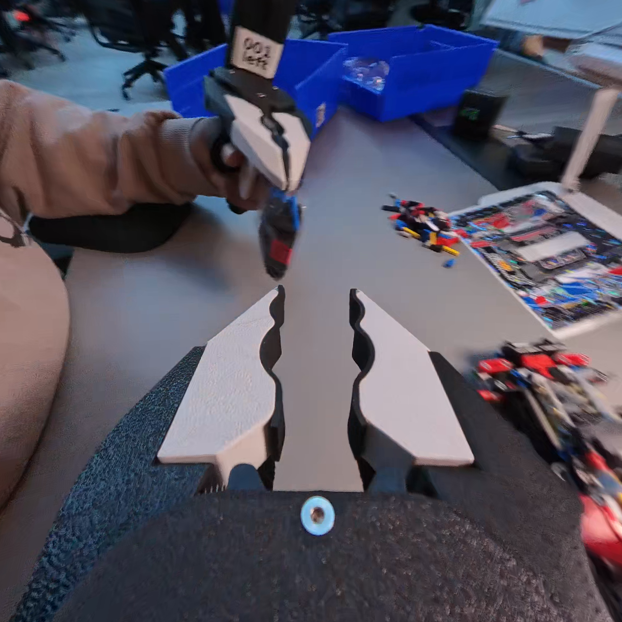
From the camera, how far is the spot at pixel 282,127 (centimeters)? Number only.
23.0
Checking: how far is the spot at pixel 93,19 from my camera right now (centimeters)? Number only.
228.1
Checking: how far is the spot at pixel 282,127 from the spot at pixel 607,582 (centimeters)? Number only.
35.5
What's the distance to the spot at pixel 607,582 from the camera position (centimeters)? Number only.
14.3
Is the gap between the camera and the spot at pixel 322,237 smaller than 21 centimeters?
No.
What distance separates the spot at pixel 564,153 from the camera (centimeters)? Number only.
41.9
